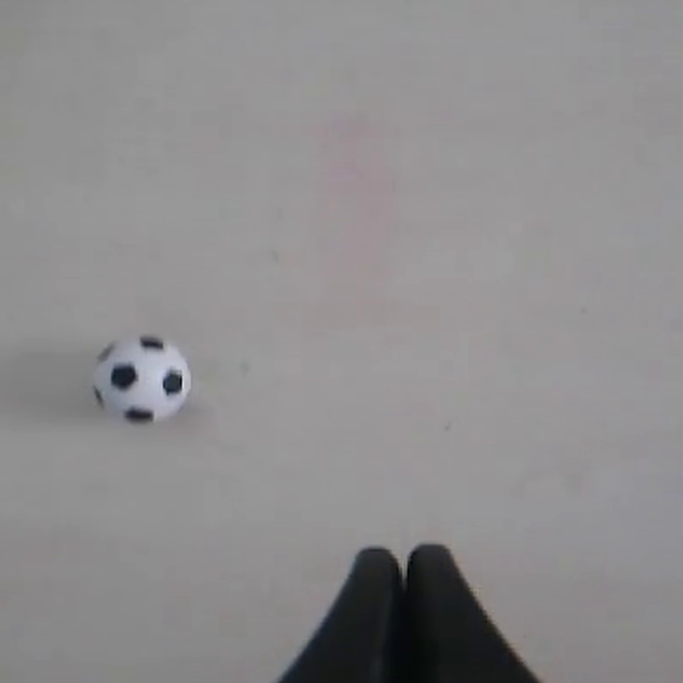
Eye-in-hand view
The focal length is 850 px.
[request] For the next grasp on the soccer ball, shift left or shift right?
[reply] left
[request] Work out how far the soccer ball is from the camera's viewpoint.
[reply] about 316 mm
